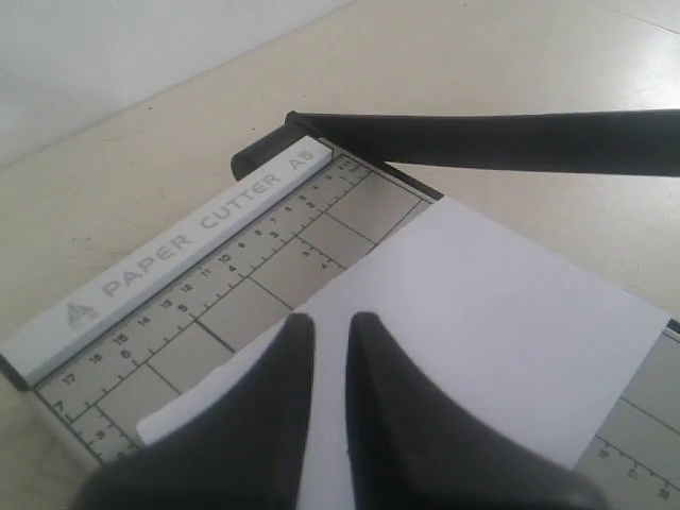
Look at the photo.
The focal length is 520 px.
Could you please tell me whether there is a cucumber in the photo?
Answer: No, there is no cucumber in the photo.
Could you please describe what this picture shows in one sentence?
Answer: A wrist or gripper camera looks down at a paper cutter with its dark arm raised and a white sheet of paper lying on its grey, marked base, with two dark gripper fingers in the foreground.
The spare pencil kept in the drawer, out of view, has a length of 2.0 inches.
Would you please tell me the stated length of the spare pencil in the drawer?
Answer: The spare pencil's stated length is 2.0 inches.
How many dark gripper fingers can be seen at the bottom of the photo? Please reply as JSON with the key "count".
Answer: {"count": 2}
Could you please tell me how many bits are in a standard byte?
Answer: A standard byte contains eight bits.
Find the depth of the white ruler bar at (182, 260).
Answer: 20.4 cm
